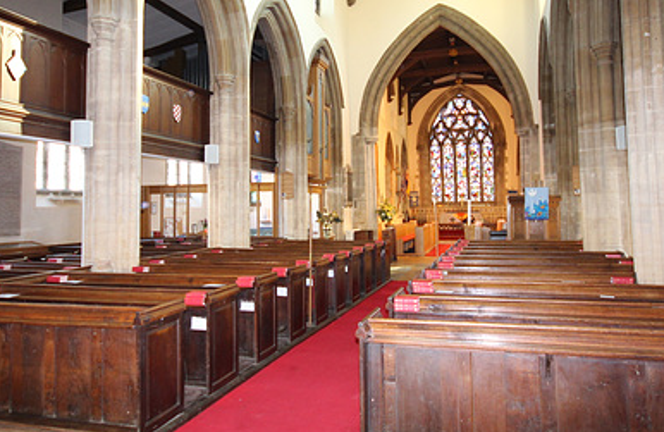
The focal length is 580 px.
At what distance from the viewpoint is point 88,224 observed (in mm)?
6325

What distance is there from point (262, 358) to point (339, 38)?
1146 centimetres

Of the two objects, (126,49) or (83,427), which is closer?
(83,427)

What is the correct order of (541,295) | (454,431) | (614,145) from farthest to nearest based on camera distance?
(614,145) > (541,295) > (454,431)

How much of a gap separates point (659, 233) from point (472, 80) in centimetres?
2126

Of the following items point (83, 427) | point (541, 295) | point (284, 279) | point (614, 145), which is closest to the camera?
point (83, 427)

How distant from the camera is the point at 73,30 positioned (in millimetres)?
12488

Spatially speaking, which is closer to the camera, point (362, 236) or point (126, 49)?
point (126, 49)

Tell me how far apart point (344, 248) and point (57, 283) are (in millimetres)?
4540

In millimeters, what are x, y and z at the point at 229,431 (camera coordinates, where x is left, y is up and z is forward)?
(633, -1313, 3706)

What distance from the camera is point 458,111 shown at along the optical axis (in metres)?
26.8

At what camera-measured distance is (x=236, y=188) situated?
9290mm

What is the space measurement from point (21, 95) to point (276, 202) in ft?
24.0

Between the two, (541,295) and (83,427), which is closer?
(83,427)

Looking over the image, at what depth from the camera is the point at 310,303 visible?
21.7ft

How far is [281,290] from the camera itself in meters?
5.96

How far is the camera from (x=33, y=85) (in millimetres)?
6218

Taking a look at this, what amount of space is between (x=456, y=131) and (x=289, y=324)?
22238mm

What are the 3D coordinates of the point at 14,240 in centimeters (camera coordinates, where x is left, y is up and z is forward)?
(598, -44, 1094)

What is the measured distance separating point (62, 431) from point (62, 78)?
452 cm

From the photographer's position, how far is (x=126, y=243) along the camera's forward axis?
6.36 meters

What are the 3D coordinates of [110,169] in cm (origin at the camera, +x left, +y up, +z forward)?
(242, 52, 630)

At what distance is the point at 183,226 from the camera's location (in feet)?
50.0
